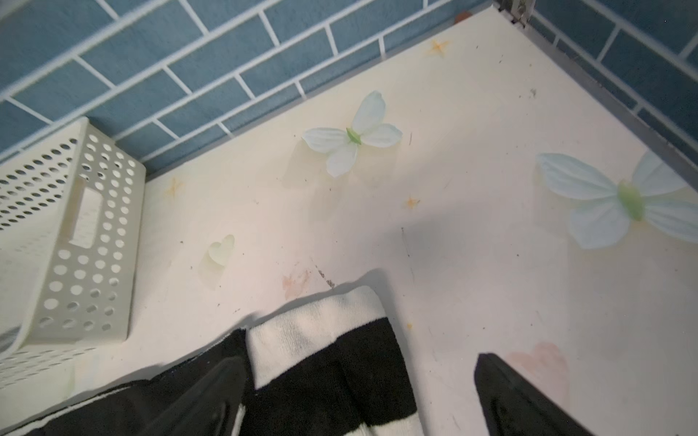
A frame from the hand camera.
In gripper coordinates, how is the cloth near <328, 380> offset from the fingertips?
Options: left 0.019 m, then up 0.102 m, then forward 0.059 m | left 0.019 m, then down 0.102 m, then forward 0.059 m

left 0.019 m, then down 0.102 m, then forward 0.059 m

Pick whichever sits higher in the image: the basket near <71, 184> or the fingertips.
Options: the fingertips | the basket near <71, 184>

the basket near <71, 184>

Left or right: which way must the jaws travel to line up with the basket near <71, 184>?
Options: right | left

left

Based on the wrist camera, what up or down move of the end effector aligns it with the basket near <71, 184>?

Up 0.009 m

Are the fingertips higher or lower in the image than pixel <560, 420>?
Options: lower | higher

higher

